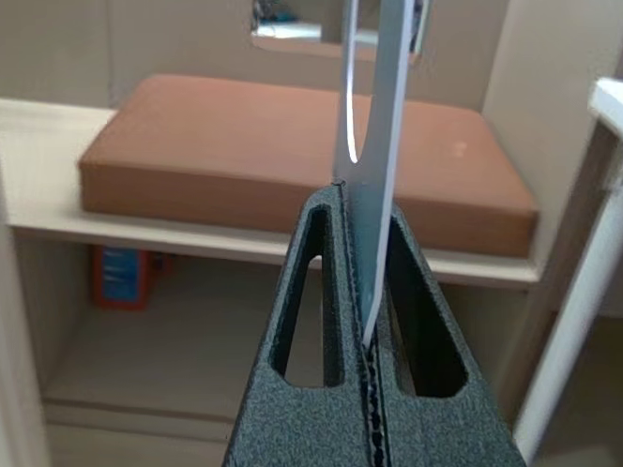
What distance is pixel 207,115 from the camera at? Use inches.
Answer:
Looks like 42.0 in.
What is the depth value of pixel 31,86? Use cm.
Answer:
Roughly 126.7 cm from the viewpoint.
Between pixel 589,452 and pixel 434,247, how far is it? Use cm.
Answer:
That's roughly 59.2 cm.
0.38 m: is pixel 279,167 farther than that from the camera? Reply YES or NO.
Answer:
YES
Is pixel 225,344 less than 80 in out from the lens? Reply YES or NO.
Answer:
YES
